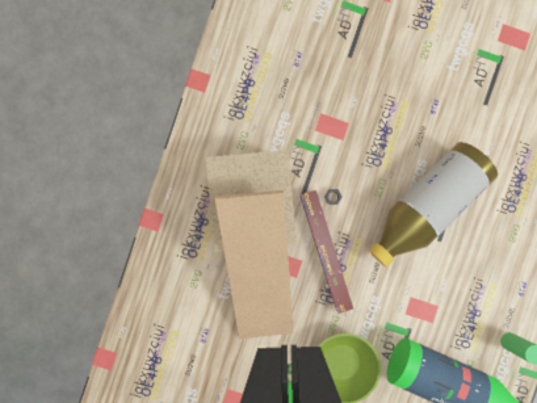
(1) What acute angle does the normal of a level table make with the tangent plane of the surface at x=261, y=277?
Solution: 55°
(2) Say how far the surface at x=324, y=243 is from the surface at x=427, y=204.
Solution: 13.0 cm
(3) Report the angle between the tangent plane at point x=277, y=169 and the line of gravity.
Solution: 90°
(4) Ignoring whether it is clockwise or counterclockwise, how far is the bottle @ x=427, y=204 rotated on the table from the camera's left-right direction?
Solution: 45°
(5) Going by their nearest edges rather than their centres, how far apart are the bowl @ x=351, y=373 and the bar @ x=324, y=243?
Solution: 2.4 cm
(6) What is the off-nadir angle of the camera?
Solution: 2°
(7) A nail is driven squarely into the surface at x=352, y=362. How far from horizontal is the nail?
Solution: 88°
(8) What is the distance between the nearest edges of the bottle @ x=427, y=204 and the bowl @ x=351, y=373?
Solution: 9.0 cm
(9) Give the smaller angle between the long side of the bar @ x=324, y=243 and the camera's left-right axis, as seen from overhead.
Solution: 72°
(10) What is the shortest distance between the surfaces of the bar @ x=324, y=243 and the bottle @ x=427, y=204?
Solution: 3.9 cm
